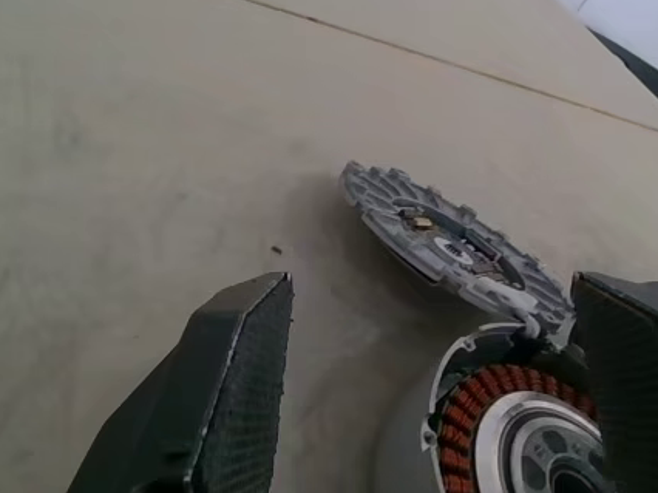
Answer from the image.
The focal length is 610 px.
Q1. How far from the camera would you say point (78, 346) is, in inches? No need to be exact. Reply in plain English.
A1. Depth: 5 inches.

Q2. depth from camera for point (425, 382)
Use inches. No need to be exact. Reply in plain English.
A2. Point (425, 382) sits about 6 inches away.

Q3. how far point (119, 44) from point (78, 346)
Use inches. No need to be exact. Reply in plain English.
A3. Straight line: 5 inches.

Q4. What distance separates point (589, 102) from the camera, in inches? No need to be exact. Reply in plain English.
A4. Roughly 18 inches from the viewpoint.

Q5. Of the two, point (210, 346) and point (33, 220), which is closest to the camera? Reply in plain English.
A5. Point (210, 346), I think.

